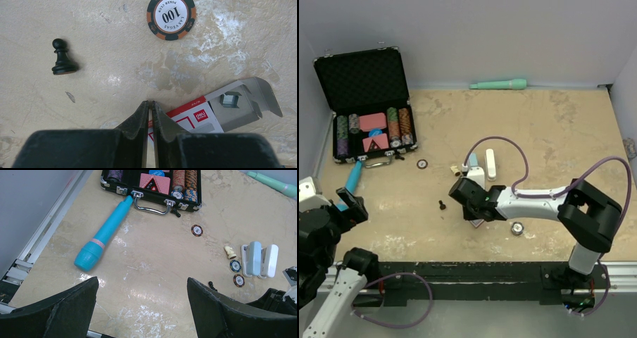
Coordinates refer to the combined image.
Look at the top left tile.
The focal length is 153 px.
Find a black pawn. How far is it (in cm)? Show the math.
Location: (62, 58)
Edge pixels: (64, 41), (64, 74)
Size in pixels = 74 - 41 = 33 px
True size ≈ 3.1 cm
Distance = focal length × true size / size in pixels = 153 × 3.1 / 33 = 14.4 cm
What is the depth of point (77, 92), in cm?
16.1
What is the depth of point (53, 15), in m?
0.14
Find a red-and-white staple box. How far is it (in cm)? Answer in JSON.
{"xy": [206, 117], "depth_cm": 13.4}
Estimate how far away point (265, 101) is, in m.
0.14
